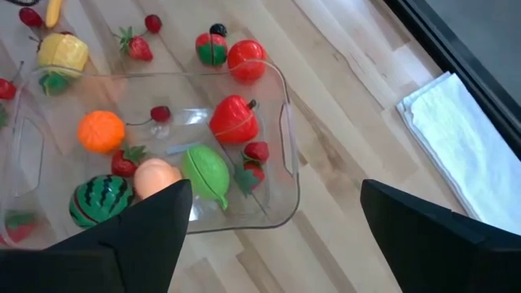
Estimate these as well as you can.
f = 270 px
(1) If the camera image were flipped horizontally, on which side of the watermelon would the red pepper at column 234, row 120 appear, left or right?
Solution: left
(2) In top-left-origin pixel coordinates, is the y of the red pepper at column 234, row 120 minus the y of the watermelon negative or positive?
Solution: negative
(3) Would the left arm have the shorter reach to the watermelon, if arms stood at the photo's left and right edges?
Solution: yes
